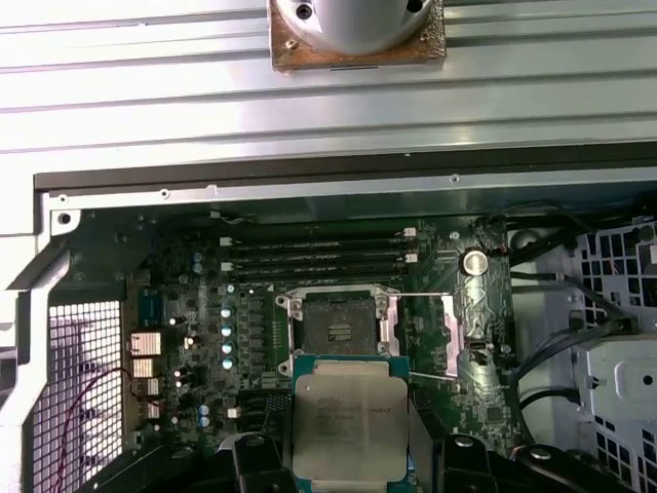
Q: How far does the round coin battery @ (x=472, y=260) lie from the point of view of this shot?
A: ~33.3 cm
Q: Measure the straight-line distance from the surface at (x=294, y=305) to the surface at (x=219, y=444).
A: ~12.7 cm
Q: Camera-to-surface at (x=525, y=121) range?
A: ~35.8 cm
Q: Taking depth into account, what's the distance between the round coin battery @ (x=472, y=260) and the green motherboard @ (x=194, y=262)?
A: ~22.9 cm
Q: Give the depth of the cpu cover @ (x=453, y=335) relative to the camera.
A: ~33.2 cm
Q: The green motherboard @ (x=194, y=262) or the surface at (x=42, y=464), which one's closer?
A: the surface at (x=42, y=464)
